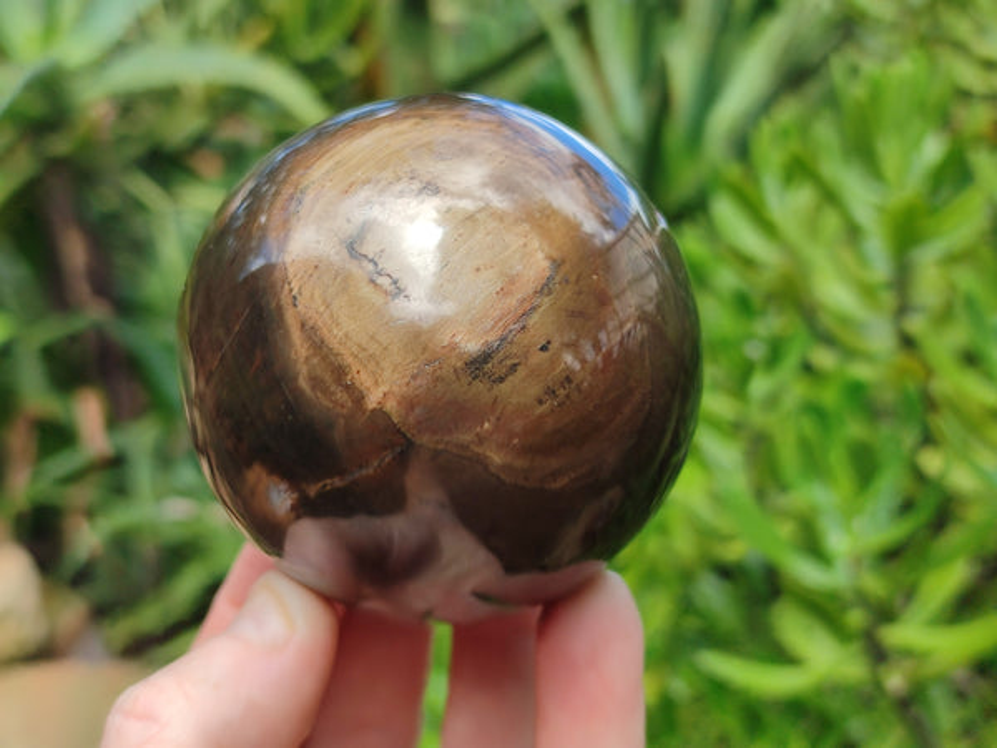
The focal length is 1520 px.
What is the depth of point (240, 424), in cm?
21.0
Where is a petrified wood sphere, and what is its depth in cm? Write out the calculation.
Pixel: (439, 354)
Opposite edges: (260, 165), (623, 544)
Span in pixels = sqrt((623 - 260)^2 + (544 - 165)^2) = 525 px
Physical span: about 7.2 cm
Depth = focal length * physical span / span in pixels = 1520 * 7.2 / 525 = 20.8 cm
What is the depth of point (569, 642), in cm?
24.6
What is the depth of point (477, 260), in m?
0.203
